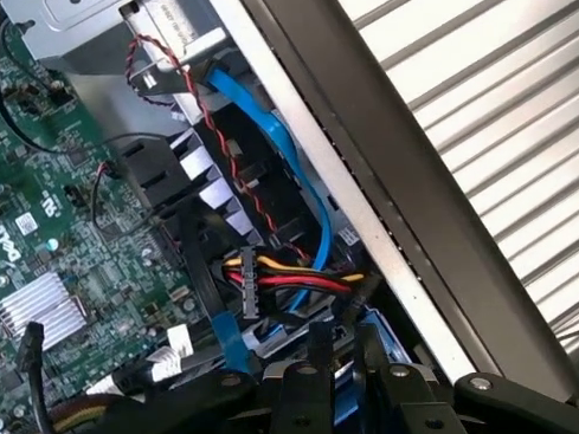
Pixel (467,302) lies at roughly 7.1in from the camera.
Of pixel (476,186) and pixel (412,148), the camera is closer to pixel (412,148).
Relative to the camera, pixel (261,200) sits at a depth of 9.8in.
